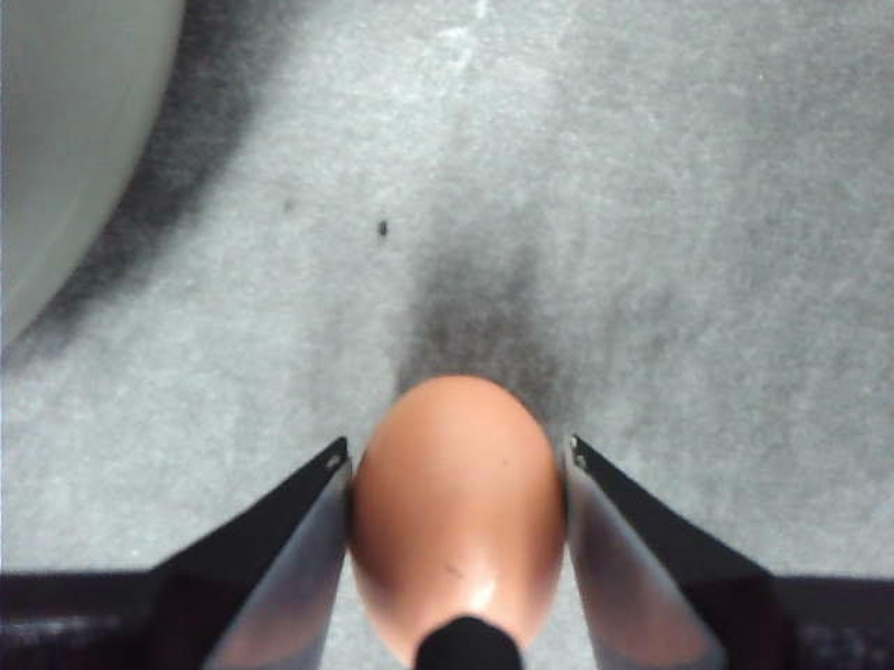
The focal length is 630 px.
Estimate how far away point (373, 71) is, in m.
0.15
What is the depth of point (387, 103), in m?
0.15
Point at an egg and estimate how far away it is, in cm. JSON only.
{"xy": [457, 508], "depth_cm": 10.4}
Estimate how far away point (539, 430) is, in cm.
12.5
